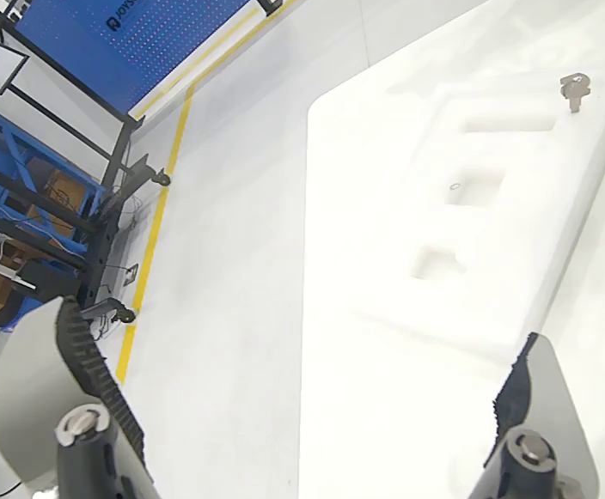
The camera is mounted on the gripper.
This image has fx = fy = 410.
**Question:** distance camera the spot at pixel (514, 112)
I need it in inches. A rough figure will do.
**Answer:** 17

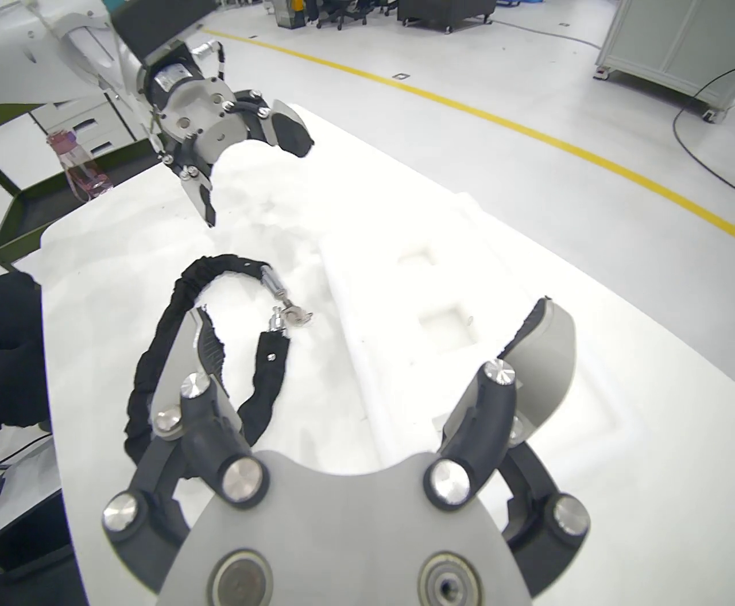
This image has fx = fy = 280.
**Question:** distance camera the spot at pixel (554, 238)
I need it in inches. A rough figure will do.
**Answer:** 46

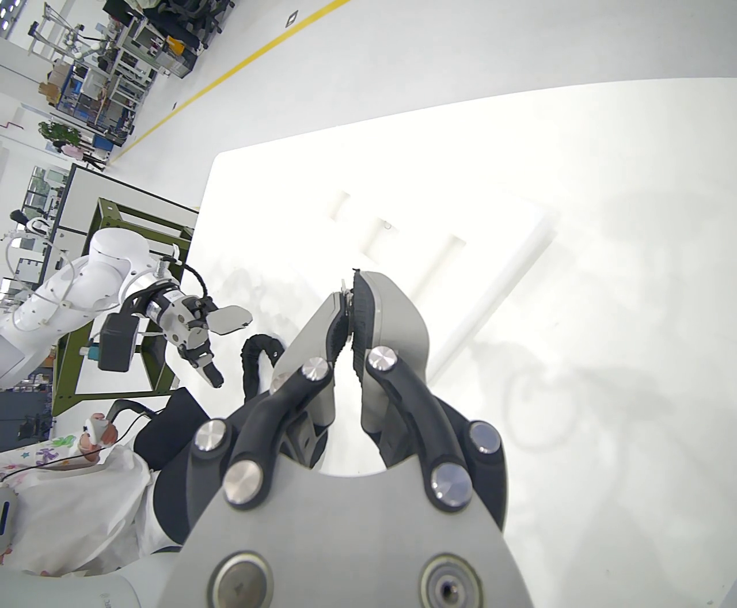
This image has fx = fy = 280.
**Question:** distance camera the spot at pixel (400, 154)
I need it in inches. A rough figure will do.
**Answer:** 15

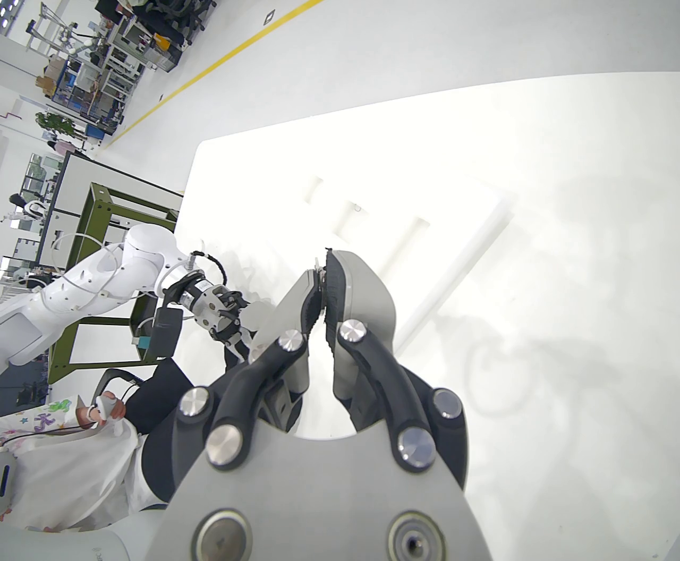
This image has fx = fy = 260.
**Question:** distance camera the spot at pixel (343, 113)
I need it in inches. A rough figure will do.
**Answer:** 16

